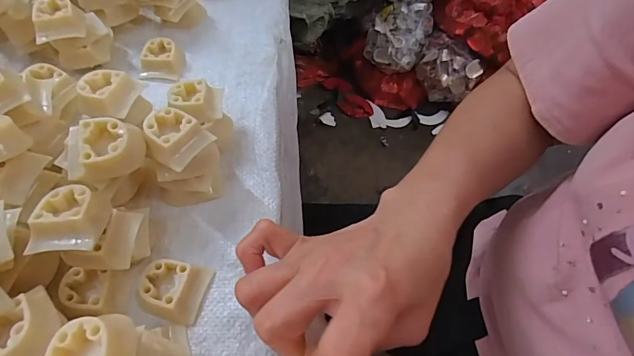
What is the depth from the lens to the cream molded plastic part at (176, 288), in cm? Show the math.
Edge pixels: (141, 275), (202, 299)
True span across the view ≈ 4.4 cm
Apparent span = √((202 - 141)² + (299 - 275)²) = 66 px
Focal length ≈ 390 px
Distance = focal length · true span / apparent span = 390 · 4.4 / 66 = 26.0 cm
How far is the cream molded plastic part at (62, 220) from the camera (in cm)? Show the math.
Edge pixels: (28, 219), (108, 219)
True span across the view ≈ 4.8 cm
Apparent span = 108 - 28 = 80 px
Distance = focal length · true span / apparent span = 390 · 4.8 / 80 = 23.4 cm
